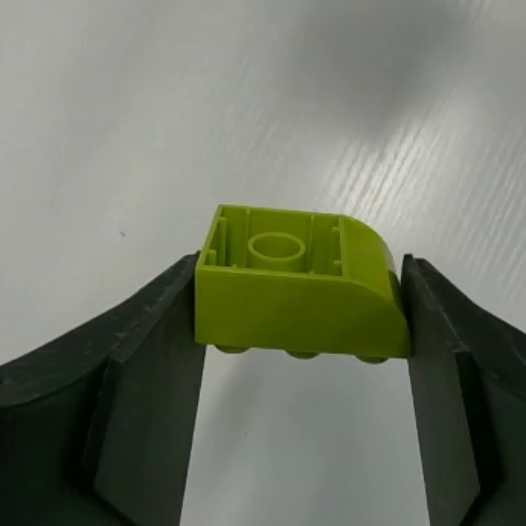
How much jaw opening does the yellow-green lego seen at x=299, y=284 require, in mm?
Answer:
Maybe 44mm.
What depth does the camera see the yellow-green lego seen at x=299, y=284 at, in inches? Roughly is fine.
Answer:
Somewhere near 5in.
